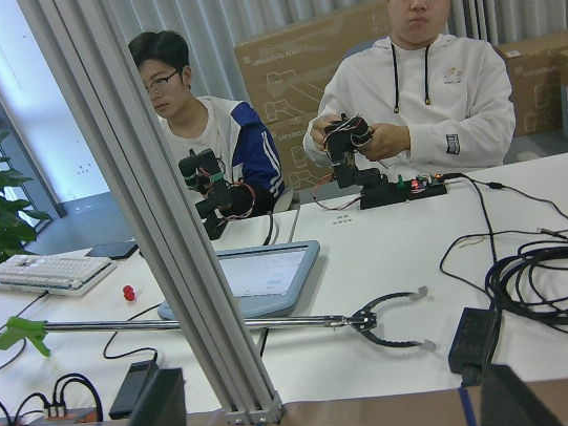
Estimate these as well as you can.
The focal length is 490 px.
point (537, 75) ↔ point (266, 64) distance (feet)	5
range offset point (421, 54) behind point (131, 396) (feet)	2
straight-line distance point (471, 302) to point (70, 291) (feet)	3
which nearer point (70, 291) or point (266, 64)	point (70, 291)
point (537, 75) depth from viewpoint (feet)	9
